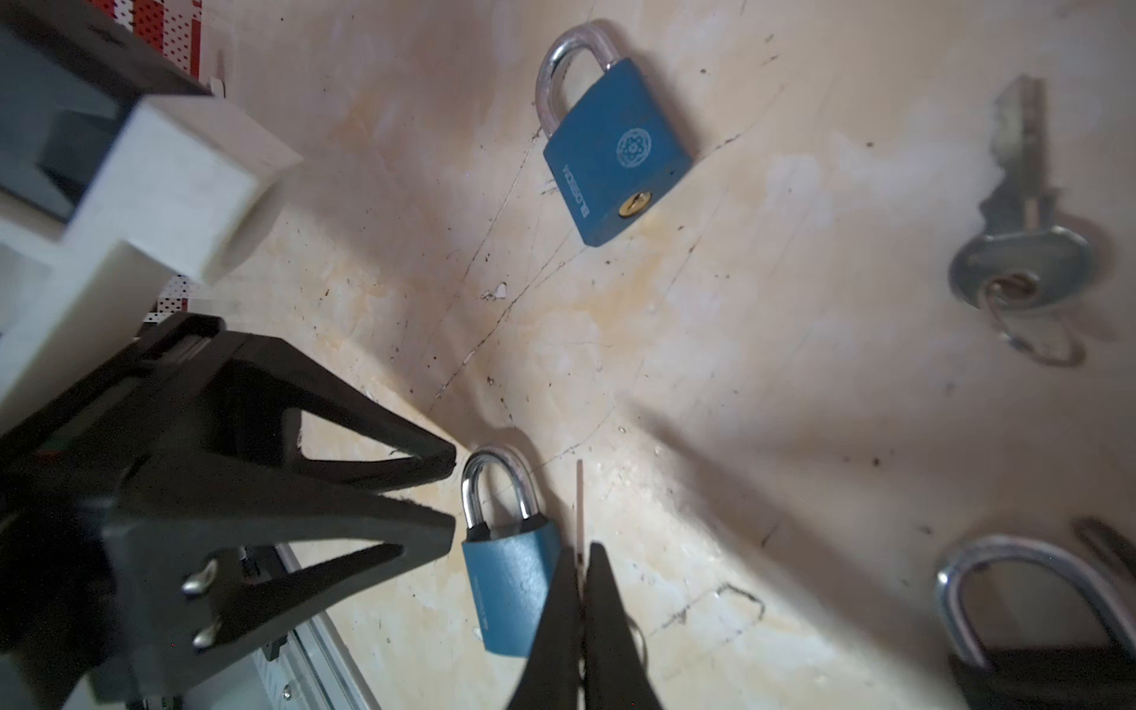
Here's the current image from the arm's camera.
Output the position of the padlock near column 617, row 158 relative to the camera: x, y, z in m, axes x right, y up, z backward.
(0.012, 0.050, -0.113)

Find the silver shackle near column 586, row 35 in the camera frame (x right, y up, z backward) and report its coordinates in m.
(0.003, 0.095, -0.130)

